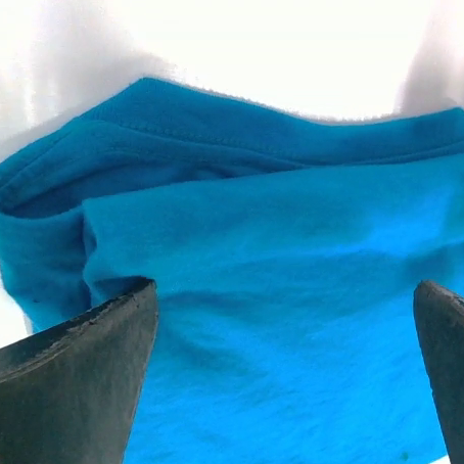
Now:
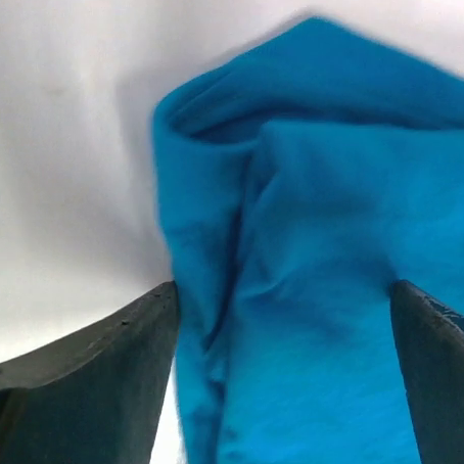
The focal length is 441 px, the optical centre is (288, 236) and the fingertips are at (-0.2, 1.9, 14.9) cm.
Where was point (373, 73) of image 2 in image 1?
[212, 122]
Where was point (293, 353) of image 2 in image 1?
[158, 379]
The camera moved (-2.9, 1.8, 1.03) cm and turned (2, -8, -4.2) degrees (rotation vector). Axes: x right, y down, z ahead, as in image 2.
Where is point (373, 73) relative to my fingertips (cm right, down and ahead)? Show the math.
Same point in image 1: (212, 122)
Lens distortion: small
With the camera's turn undone = (212, 122) rotated by (-2, 8, 4.2) degrees = (282, 137)
Disparity in x = 282 - 373 = -91 px
Pixels from centre = 282 - 288 = -6 px
Depth = (focal length · move right - pixels from centre · move ahead) / disparity = (441 · (-2.9) - (-6) · 1.03) / (-91) = (-1278.9 - (-6.18)) / (-91) = -1272.72 / (-91) = 14.0 cm
Right of the camera = (x - centre x) · depth / focal length = (373 - 288) · 14.0 / 441 = 2.7 cm
Down from the camera = (y - centre y) · depth / focal length = (73 - 236) · 14.0 / 441 = -5.2 cm
Offset = (right, down, depth) - fingertips = (2.7, -5.2, 14.0) - (-0.2, 1.9, 14.9) = (2.9, -7.1, -0.9) cm
Between the fingers? no
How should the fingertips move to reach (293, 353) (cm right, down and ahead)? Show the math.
Same point in image 1: (158, 379)
Lens distortion: small
With the camera's turn undone = (158, 379) rotated by (-2, 8, 4.2) degrees = (211, 384)
Disparity in x = 211 - 293 = -82 px
Pixels from centre = 211 - 288 = -77 px
Depth = (focal length · move right - pixels from centre · move ahead) / disparity = (441 · (-2.9) - (-77) · 1.03) / (-82) = (-1278.9 - (-79.31)) / (-82) = -1199.59 / (-82) = 14.6 cm
Right of the camera = (x - centre x) · depth / focal length = (293 - 288) · 14.6 / 441 = 0.2 cm
Down from the camera = (y - centre y) · depth / focal length = (353 - 236) · 14.6 / 441 = 3.9 cm
Offset = (right, down, depth) - fingertips = (0.2, 3.9, 14.6) - (-0.2, 1.9, 14.9) = (0.4, 2.0, -0.3) cm
Between the fingers? maybe
